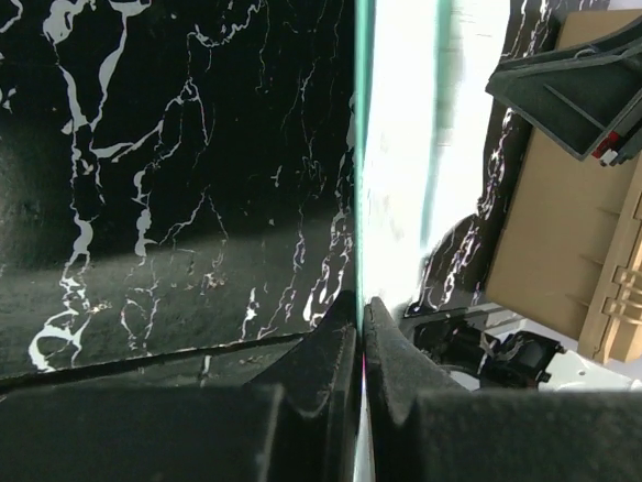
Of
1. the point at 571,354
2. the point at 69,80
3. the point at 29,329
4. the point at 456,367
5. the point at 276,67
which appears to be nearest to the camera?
the point at 69,80

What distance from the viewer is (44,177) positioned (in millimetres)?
249

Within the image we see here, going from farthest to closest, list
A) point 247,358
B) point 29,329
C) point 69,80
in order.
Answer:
point 247,358
point 29,329
point 69,80

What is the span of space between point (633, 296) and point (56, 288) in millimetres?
573

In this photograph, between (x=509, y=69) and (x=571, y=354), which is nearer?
(x=509, y=69)

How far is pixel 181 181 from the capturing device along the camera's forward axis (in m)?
0.30

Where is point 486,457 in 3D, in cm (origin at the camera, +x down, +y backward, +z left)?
(1.4, -3.0, -1.1)

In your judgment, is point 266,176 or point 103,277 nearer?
point 103,277

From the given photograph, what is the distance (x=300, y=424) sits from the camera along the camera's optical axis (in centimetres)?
4.4

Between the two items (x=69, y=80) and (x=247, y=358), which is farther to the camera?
(x=247, y=358)

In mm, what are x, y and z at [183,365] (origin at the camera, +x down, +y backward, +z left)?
(89, -348, 97)

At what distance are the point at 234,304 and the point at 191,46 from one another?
178 mm

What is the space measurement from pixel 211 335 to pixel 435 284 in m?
0.31

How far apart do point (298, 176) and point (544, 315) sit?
0.42 m

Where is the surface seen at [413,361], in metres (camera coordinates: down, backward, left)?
(0.022, -0.087, -0.017)

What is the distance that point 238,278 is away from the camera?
35.5cm

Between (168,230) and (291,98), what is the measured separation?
0.12m

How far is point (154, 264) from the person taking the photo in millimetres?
305

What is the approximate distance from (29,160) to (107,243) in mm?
60

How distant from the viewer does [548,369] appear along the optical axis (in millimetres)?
532

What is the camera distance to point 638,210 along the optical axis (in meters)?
0.51

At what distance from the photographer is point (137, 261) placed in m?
0.30

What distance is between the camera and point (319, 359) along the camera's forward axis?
8.9 centimetres
